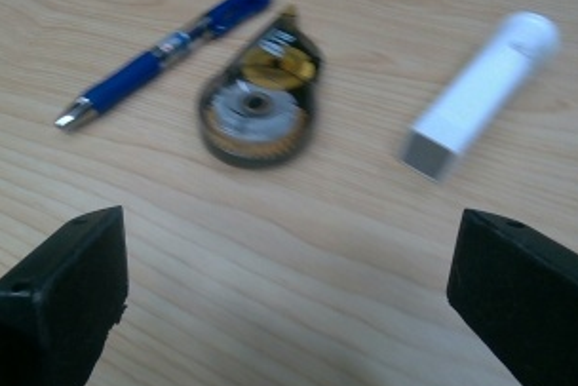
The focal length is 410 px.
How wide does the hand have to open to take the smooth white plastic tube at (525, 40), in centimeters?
2.1 cm
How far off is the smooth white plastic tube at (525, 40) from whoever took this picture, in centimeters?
17.1 cm
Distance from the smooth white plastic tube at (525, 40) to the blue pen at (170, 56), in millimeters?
154 mm
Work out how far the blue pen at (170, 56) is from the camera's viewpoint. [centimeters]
19.5 cm
